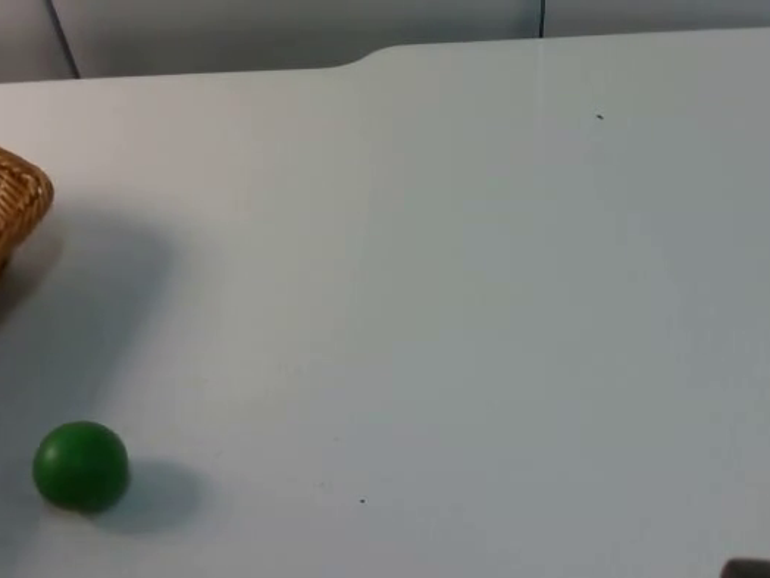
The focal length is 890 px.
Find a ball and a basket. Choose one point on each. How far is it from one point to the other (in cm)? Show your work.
Ball: at (81, 462), depth ~ 43.9 cm
Basket: at (9, 191), depth ~ 53.6 cm
Offset across the image ~ 17.2 cm
Depth offset = 53.6 - 43.9 = 9.7 cm
Total distance = sqrt(offset across the image**2 + depth offset**2) = sqrt(17.2**2 + 9.7**2) = 19.7 cm
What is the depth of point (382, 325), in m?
0.54
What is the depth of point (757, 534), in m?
0.44
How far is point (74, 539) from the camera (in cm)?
45.0
